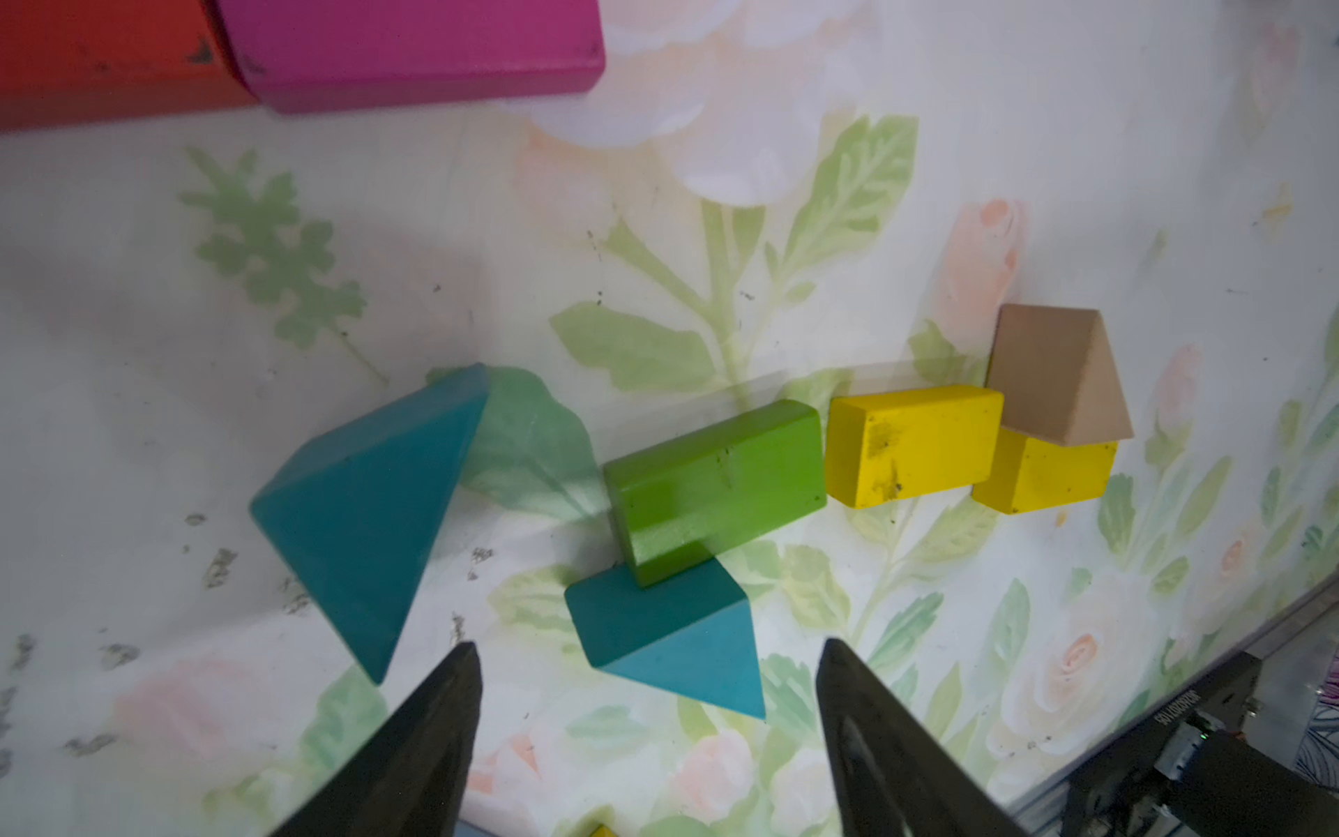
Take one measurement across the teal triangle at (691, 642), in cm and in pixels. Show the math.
True span ≈ 4.2 cm
Edge pixels: (585, 653), (754, 636)
Span in the image = √((754 − 585)² + (653 − 636)²) = 170 px
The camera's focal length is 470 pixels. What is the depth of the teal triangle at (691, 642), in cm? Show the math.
Depth = focal length × true span ÷ span in the image = 470 × 4.2 ÷ 170 = 11.6 cm
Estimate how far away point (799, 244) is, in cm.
13.2
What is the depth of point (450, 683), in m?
0.08
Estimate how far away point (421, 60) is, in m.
0.08
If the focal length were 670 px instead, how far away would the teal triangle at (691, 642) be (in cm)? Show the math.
Depth = focal length × true span ÷ span in the image = 670 × 4.2 ÷ 170 = 16.6 cm
